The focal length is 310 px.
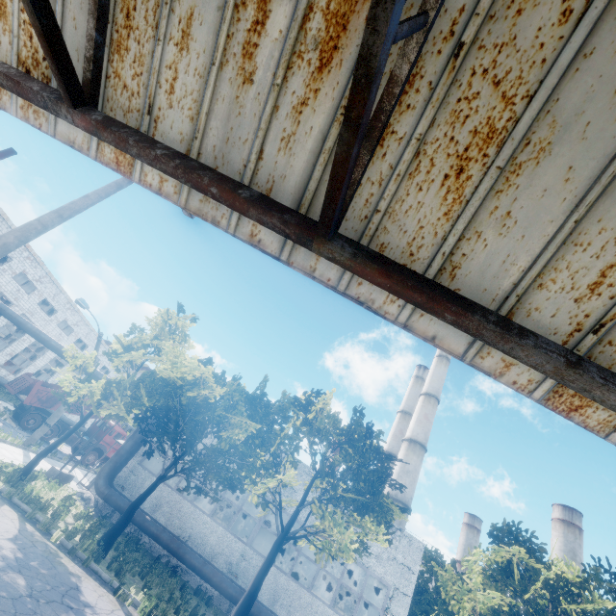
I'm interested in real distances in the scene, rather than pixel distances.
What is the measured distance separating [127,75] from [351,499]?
16392 millimetres

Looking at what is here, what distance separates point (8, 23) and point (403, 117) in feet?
7.33

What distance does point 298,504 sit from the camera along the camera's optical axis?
1375cm

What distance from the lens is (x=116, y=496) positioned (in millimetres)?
15836

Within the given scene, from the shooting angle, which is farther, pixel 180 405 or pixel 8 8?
pixel 180 405

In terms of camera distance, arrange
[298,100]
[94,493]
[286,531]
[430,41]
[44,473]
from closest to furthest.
[430,41] → [298,100] → [286,531] → [44,473] → [94,493]

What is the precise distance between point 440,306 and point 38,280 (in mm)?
43683

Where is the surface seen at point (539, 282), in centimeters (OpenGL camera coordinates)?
(89, 10, -119)

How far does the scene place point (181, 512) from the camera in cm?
1758

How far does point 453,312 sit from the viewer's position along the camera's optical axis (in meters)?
1.22

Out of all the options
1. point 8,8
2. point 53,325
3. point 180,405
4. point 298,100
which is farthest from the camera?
point 53,325

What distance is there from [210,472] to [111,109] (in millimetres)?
15403

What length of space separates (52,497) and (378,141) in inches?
707

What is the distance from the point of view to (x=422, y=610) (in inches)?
960

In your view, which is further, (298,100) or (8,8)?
(8,8)

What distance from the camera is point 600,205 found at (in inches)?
42.0

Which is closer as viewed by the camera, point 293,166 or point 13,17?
point 293,166

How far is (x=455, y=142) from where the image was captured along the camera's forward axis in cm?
116

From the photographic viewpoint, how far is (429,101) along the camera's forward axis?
115 cm

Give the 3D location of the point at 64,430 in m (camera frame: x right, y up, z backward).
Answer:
(-20.24, -10.18, -25.55)

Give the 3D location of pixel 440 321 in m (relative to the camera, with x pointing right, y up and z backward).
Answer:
(0.58, -0.06, -1.35)

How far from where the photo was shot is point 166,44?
1.43 metres

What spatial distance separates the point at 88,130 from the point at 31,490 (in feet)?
49.3
